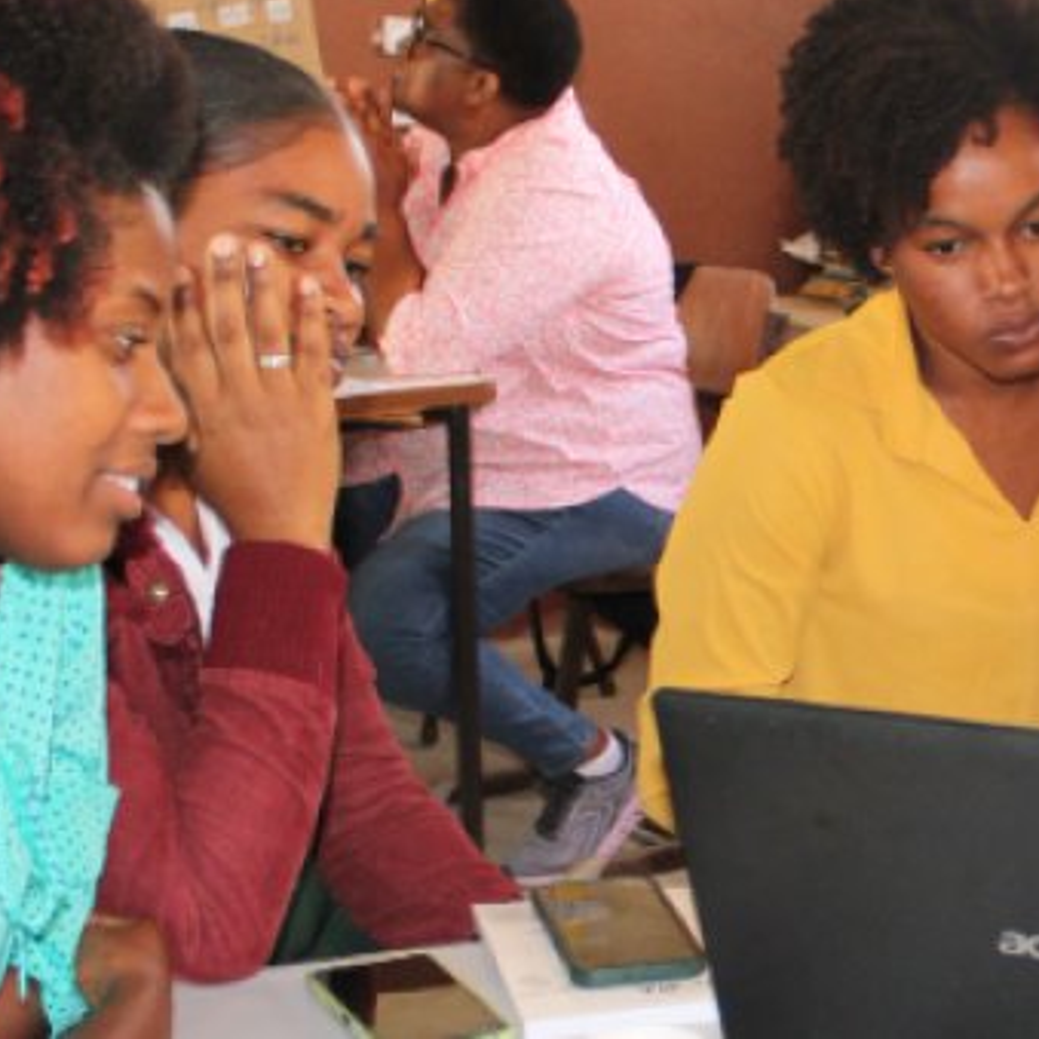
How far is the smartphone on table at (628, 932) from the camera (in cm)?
154.4
